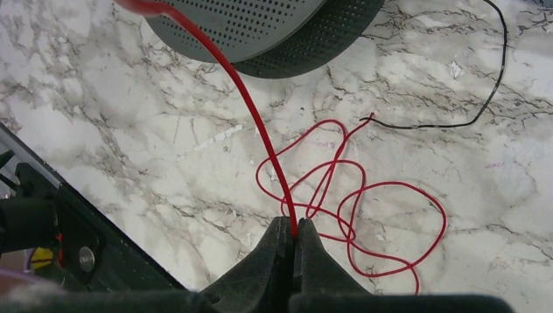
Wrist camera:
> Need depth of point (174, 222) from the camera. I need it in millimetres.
383 millimetres
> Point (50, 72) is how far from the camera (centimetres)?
50.5 centimetres
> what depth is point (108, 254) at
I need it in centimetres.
44.4 centimetres
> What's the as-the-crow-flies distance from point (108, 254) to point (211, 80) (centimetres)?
24.1 centimetres
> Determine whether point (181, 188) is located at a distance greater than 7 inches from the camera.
Yes
